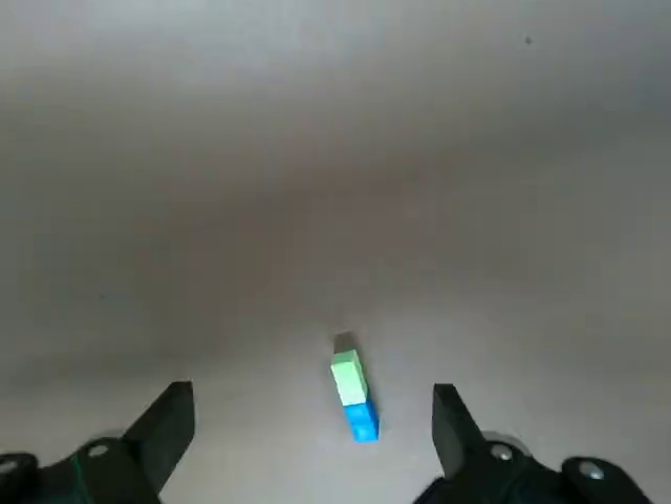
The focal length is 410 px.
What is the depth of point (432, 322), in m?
0.328
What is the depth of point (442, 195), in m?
0.298
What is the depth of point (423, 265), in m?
0.315
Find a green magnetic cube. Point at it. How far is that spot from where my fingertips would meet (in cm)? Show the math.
Where the fingertips would meet: pixel (315, 390), depth ≈ 15.6 cm
Green magnetic cube: pixel (346, 364), depth ≈ 33.2 cm
Ahead = object depth - fingertip depth = 33.2 - 15.6 = 17.6 cm
Right of the fingertips ≈ 1.6 cm
Down from the fingertips ≈ 3.6 cm
Distance = √(ahead² + right² + down²) = √(17.6² + 1.6² + 3.6²) = 18.0 cm
